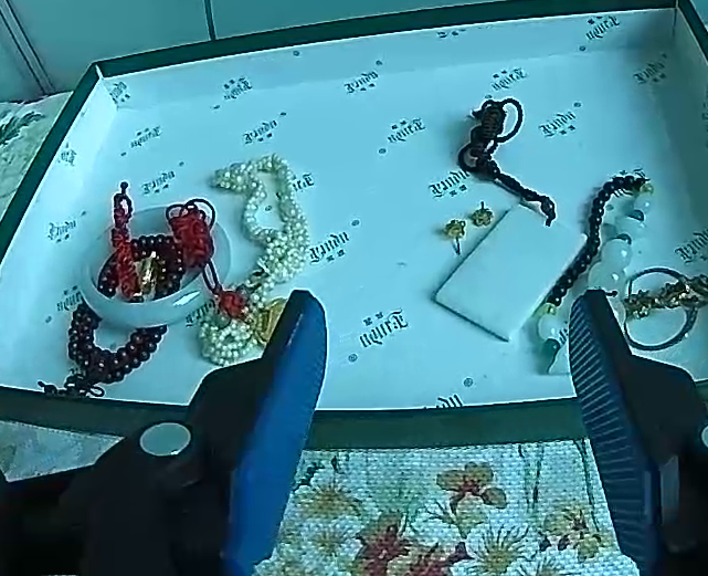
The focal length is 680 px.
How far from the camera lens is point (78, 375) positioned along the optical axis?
27.6 cm

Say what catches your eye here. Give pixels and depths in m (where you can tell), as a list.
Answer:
- white jade bangle (157, 307)
- shallow green-rimmed box (383, 31): 0.326 m
- dark red bead bracelet (113, 341)
- pearl strand (273, 219)
- white rectangular pendant (505, 274): 0.254 m

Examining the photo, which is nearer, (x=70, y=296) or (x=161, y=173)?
(x=70, y=296)

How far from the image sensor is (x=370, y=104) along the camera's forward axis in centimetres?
33.4

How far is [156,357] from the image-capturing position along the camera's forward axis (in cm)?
27.4

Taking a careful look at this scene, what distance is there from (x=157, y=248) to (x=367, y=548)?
16.0cm

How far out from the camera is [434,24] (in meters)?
0.320

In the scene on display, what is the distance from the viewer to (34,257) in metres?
0.316

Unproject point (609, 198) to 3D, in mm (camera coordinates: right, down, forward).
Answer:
(104, -35, 264)

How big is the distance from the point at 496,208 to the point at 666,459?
21.0cm

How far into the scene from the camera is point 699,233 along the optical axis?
0.243 metres

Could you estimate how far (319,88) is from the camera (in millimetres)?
351

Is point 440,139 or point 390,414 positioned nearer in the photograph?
point 390,414

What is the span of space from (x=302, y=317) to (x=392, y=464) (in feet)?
0.412

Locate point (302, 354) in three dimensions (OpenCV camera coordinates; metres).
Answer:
(-0.008, 0.011, 0.110)

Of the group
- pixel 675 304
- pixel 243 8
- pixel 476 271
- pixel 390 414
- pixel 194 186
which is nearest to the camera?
pixel 390 414

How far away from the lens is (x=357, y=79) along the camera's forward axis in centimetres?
34.8

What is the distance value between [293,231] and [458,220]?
0.072 meters
